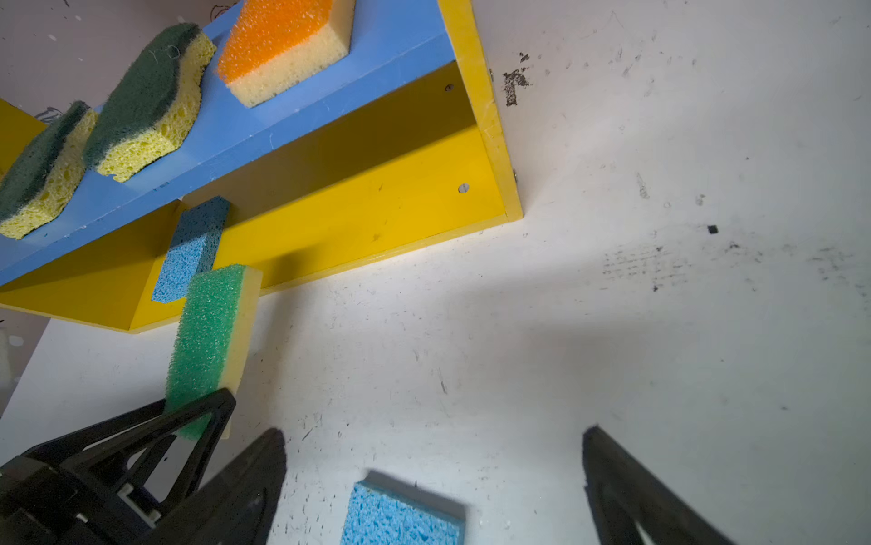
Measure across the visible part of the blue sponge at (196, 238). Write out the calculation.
Physical size: about 12.5 cm
Edges: (175, 300), (211, 199)
Size in the image = sqrt((211 - 175)^2 + (300 - 199)^2) = 107 px
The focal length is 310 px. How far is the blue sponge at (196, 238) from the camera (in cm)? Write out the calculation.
Depth = focal length * physical size / size in the image = 310 * 12.5 / 107 = 36.2 cm
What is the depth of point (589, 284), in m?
0.206
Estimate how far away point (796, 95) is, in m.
0.199
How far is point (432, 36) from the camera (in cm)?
13.1
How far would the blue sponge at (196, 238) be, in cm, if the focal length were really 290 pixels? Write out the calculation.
Depth = focal length * physical size / size in the image = 290 * 12.5 / 107 = 33.9 cm
